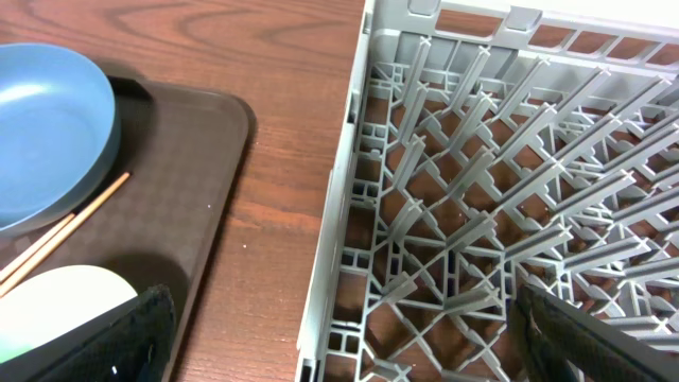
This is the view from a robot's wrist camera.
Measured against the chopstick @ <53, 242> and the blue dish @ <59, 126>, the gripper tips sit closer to the chopstick.
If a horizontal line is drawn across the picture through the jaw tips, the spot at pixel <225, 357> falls below it.
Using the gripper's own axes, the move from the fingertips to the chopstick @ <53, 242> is 25.0 cm left, 9.6 cm down and 18.0 cm forward.
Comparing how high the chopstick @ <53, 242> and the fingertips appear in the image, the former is higher.
